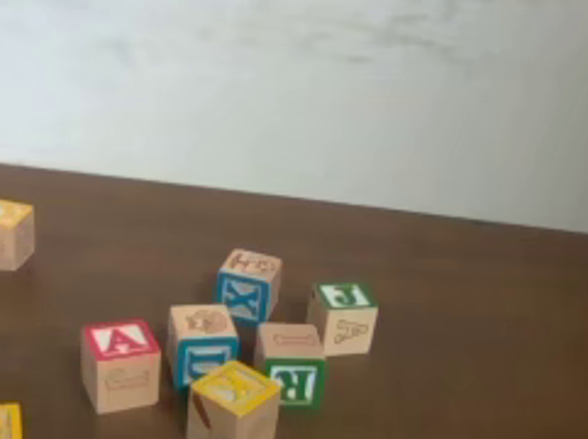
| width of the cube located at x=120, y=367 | 36 mm |
